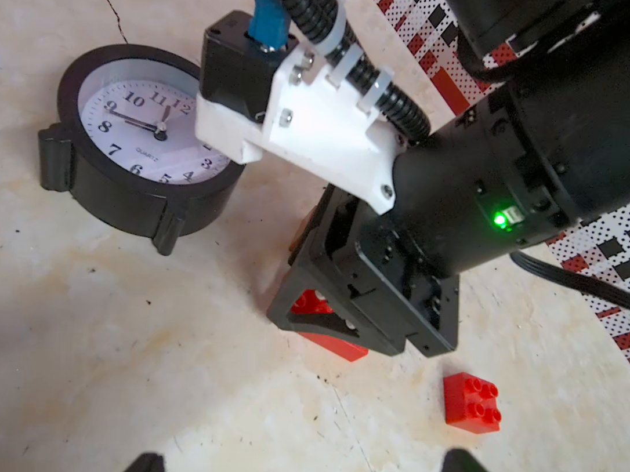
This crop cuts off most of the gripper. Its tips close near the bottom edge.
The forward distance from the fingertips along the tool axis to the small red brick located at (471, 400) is 13.7 cm.
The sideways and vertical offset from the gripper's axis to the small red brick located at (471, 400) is 11.8 cm right and 12.2 cm down.
